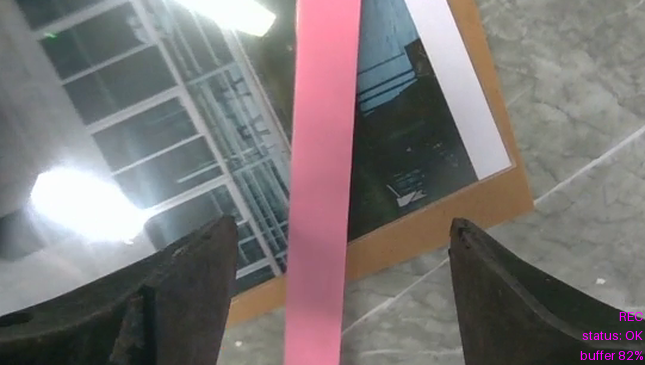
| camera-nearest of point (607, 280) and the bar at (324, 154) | the bar at (324, 154) |
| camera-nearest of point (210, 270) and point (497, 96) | point (210, 270) |
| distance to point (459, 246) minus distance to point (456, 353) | -9.1 cm |
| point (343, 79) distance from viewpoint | 16.3 cm |
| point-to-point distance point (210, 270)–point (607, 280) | 17.9 cm |
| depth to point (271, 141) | 19.4 cm |
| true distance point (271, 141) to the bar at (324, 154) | 3.3 cm |
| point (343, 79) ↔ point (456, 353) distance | 13.1 cm |
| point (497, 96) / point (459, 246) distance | 8.9 cm |
